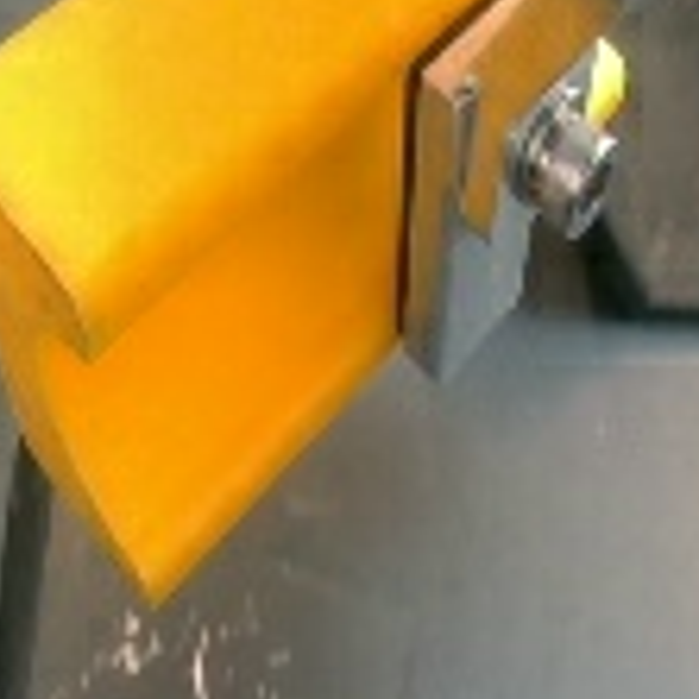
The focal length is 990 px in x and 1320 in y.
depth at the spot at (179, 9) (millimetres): 123
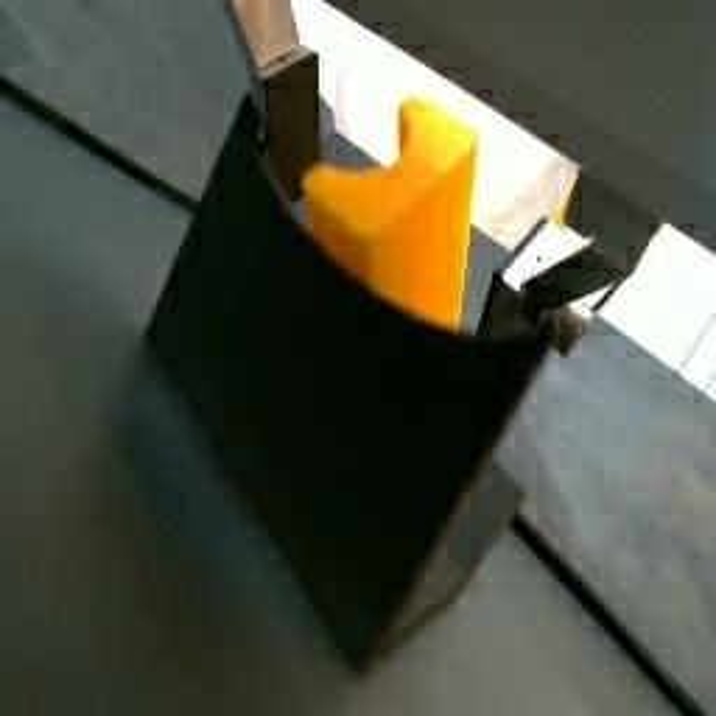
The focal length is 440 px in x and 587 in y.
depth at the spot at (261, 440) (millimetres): 129
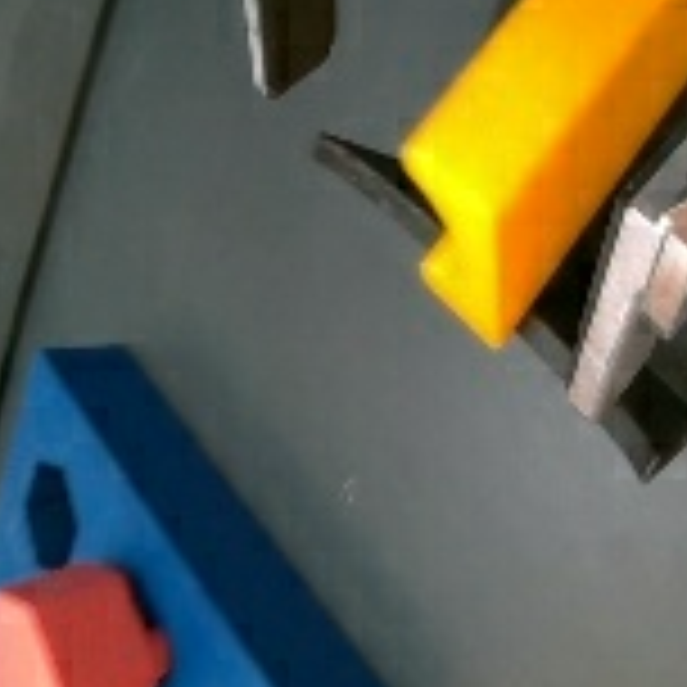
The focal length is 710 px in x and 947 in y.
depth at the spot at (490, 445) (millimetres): 265
